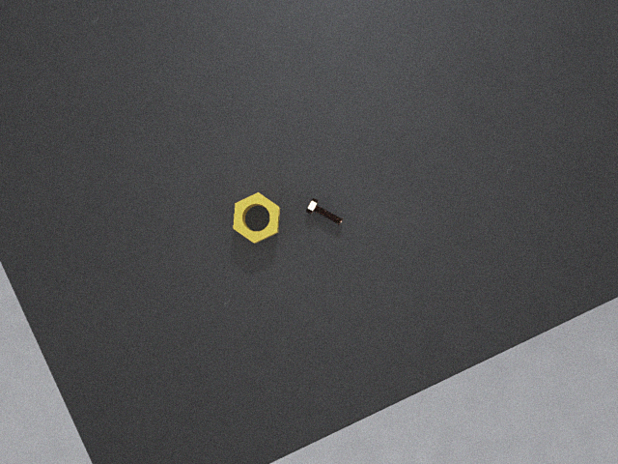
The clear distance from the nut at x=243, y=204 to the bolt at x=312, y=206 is 2.4 centimeters.
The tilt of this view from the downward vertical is 1 deg.
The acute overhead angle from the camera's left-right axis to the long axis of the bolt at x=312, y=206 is 29 deg.
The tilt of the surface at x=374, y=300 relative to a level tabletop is 0 deg.
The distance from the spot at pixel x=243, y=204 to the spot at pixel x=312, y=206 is 6.1 centimeters.
